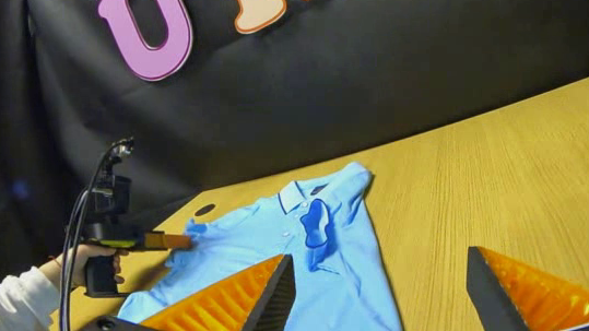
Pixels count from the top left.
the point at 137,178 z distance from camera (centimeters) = 92.7
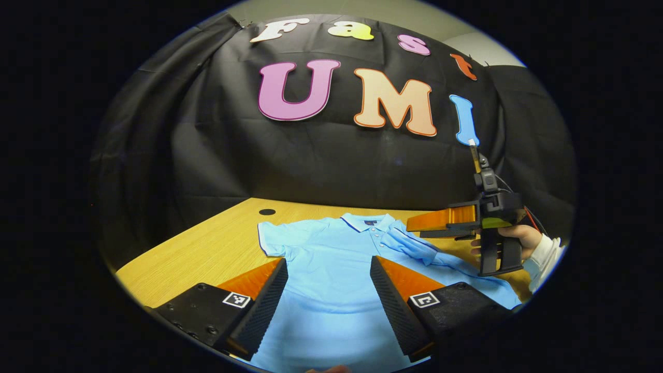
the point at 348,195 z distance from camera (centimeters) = 60.1
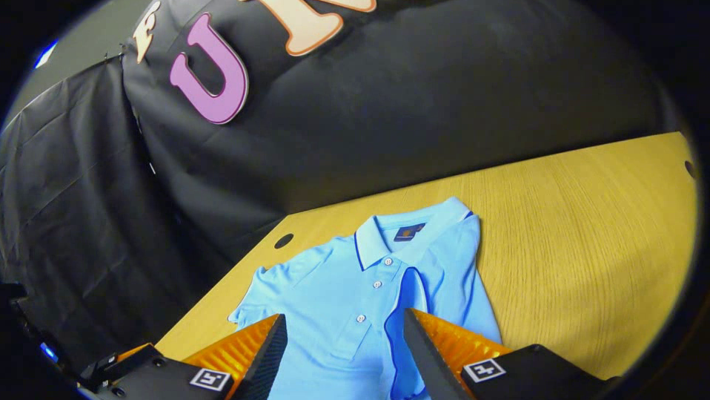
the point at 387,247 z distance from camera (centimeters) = 31.9
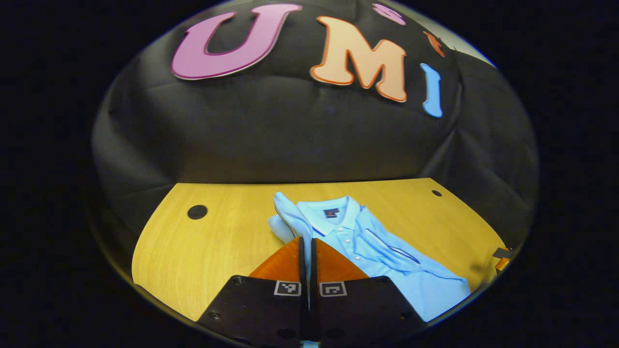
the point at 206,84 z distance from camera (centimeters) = 23.6
